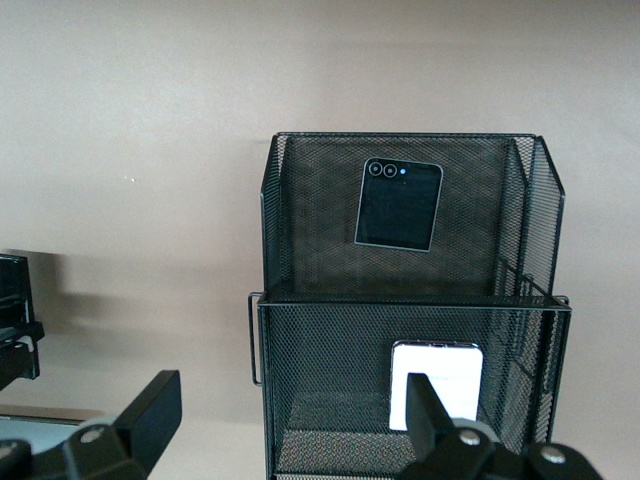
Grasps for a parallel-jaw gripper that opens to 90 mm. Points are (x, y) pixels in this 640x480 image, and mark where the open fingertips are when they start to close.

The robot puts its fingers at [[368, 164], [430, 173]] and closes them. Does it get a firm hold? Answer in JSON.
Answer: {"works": false, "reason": "too_narrow"}

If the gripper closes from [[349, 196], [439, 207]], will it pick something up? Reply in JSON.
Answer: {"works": true}

